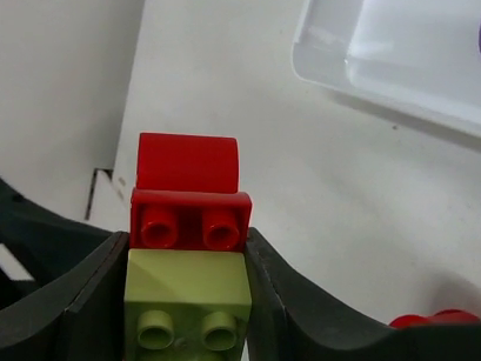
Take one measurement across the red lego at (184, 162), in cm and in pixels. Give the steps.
Real size ≈ 3.0 cm
Endpoints: (138, 160), (238, 165)
Size in the image = √((238 − 138)² + (165 − 160)²) = 100 px
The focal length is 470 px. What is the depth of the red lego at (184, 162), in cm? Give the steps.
Depth = focal length × real size / size in the image = 470 × 3.0 / 100 = 14.1 cm
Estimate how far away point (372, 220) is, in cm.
26.2
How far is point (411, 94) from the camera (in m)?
0.243
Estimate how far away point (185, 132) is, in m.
0.484
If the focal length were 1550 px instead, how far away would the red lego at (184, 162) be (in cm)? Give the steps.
Depth = focal length × real size / size in the image = 1550 × 3.0 / 100 = 46.5 cm
